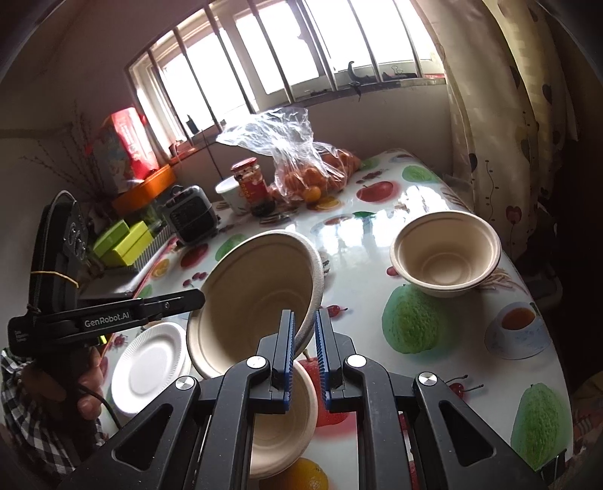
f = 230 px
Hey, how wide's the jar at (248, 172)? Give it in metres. 0.057
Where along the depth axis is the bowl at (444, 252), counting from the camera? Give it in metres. 0.259
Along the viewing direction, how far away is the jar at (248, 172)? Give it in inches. 19.0
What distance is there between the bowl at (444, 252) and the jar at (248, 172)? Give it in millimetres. 417
